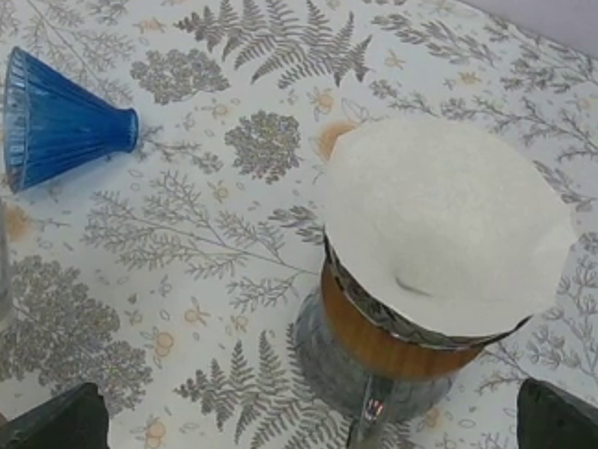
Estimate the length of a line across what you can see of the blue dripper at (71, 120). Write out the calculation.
True size ≈ 9.5 cm
Edges: (4, 120), (137, 120)
Size in the image = 137 - 4 = 133 px
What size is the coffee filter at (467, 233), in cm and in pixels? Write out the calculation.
True size ≈ 10.8 cm
Edges: (327, 184), (562, 267)
Size in the image = √((562 - 327)² + (267 - 184)²) = 249 px
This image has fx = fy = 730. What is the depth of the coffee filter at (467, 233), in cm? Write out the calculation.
Depth = focal length · true size / size in the image = 730 · 10.8 / 249 = 31.7 cm
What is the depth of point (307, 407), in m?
0.472
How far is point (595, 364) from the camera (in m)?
0.502
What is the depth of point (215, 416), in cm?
46.4
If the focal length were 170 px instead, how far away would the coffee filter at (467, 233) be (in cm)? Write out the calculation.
Depth = focal length · true size / size in the image = 170 · 10.8 / 249 = 7.4 cm
